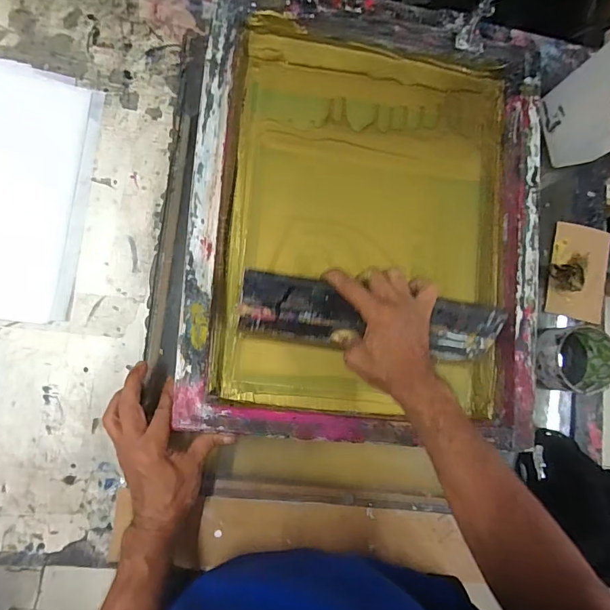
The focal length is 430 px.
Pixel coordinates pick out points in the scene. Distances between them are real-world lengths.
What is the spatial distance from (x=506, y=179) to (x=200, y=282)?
1.304ft

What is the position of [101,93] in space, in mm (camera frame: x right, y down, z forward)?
(-235, -243, 502)

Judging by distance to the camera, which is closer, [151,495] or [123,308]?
[151,495]

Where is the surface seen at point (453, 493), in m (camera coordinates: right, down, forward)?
(0.135, 0.170, 0.381)

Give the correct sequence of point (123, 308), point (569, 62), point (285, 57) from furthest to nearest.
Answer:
point (569, 62)
point (285, 57)
point (123, 308)

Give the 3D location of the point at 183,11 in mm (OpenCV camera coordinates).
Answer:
(-146, -353, 528)

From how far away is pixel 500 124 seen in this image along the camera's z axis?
1.845 feet

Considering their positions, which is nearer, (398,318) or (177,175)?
(398,318)

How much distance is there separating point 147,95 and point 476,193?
0.419 metres

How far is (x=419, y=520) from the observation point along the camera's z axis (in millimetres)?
495

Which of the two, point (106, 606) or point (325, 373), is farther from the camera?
point (325, 373)

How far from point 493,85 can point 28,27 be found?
0.563 m

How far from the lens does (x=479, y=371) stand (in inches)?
20.75

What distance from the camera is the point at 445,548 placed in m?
0.490

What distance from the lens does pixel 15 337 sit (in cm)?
46.3

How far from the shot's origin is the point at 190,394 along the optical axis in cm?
43.5

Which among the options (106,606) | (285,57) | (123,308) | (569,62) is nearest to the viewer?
(106,606)

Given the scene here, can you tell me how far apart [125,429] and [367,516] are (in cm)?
28.8

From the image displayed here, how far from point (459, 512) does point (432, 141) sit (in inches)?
16.77

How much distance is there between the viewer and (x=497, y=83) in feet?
1.858

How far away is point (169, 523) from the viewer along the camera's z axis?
40.7 cm

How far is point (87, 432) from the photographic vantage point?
459 mm

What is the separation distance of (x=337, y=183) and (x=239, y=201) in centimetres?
12.0
